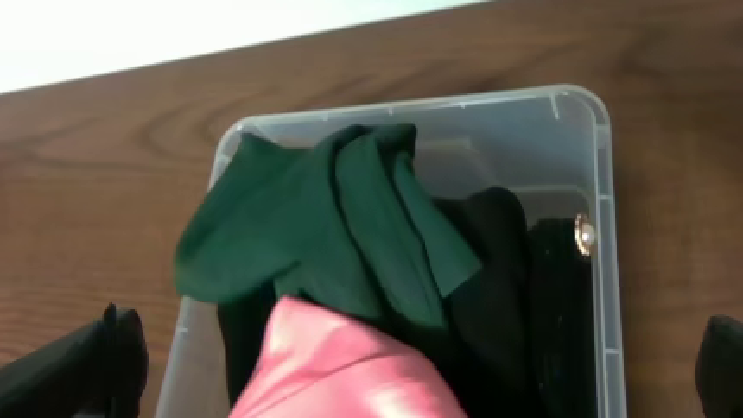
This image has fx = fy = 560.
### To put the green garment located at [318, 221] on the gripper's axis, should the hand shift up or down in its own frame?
Down

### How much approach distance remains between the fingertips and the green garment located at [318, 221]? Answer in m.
0.20m

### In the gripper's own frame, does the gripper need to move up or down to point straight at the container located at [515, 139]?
Down

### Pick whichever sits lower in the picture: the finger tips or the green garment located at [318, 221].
The finger tips

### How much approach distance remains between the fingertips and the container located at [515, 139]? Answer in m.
0.30m

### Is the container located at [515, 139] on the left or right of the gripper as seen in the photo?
Right

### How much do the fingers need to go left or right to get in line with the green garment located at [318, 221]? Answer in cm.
Left: 6cm

